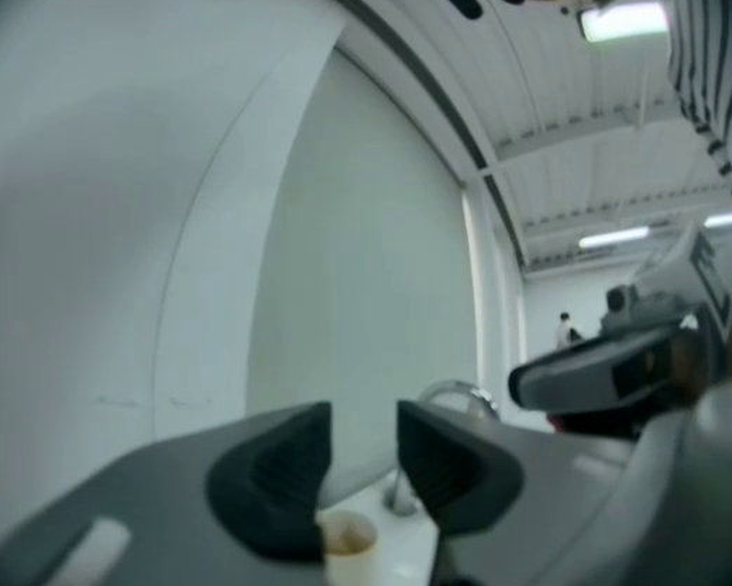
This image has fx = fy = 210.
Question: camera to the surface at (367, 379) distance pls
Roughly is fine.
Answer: Depth: 0.54 metres.

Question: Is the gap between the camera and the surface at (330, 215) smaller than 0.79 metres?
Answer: Yes

